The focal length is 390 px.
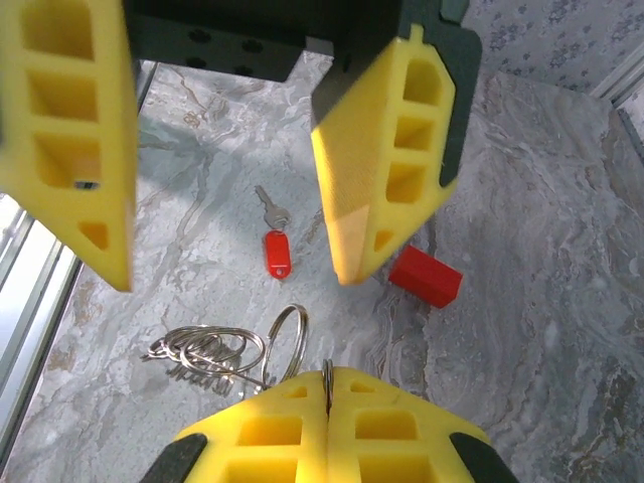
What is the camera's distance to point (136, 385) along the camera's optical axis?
0.289m

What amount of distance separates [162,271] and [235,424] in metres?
0.295

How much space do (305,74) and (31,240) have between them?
0.359 m

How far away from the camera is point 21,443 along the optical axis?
25.7 centimetres

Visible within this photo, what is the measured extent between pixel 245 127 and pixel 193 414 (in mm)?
296

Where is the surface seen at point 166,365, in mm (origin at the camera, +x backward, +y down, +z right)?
(-301, 95, -121)

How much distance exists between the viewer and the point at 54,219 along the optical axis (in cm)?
7.5

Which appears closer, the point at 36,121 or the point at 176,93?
the point at 36,121

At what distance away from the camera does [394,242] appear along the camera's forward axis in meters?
0.104

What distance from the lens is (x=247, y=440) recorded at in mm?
70

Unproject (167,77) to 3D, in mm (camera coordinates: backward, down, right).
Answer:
(-447, -188, -179)

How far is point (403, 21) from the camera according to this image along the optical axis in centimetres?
9.0

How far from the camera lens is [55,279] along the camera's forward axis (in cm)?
31.2

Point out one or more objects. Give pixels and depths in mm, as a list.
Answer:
- red key (274, 250): 365 mm
- bench (523, 252): 449 mm
- plain red block (425, 275): 364 mm

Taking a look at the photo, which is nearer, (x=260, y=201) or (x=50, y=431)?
(x=50, y=431)

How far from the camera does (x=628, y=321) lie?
43.6cm

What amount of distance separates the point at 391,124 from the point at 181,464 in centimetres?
8.1

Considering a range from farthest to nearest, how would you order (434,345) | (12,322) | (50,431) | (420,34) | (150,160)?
1. (150,160)
2. (434,345)
3. (12,322)
4. (50,431)
5. (420,34)
